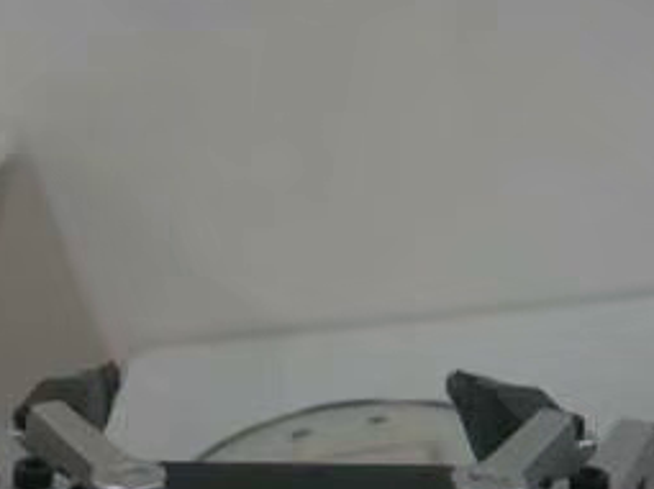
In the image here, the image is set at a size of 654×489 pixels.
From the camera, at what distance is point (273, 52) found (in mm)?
661

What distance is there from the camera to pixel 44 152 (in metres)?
0.687

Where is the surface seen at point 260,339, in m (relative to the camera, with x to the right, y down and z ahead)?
(-0.058, 0.080, 0.728)

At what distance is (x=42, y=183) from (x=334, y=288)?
0.264 meters

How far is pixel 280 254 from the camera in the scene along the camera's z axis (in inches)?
28.30

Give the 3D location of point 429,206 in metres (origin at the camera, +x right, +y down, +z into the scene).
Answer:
(0.083, -0.033, 0.705)

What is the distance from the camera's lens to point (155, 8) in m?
0.649

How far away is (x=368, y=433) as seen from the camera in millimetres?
568

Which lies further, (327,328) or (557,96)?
(327,328)

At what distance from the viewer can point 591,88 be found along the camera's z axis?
67.4 centimetres

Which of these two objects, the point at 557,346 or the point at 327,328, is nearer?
the point at 557,346

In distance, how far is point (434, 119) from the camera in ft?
2.235

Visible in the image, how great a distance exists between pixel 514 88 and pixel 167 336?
36.0 centimetres

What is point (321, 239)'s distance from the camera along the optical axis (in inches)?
28.12

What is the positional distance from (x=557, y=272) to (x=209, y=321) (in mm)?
298

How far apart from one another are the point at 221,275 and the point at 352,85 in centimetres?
19.6

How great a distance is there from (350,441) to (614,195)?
12.20 inches

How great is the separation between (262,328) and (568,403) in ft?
0.866

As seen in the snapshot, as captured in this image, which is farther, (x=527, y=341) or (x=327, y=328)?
(x=327, y=328)

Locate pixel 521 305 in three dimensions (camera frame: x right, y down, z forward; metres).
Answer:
(0.162, 0.050, 0.732)

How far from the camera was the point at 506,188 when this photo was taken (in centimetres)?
70.1
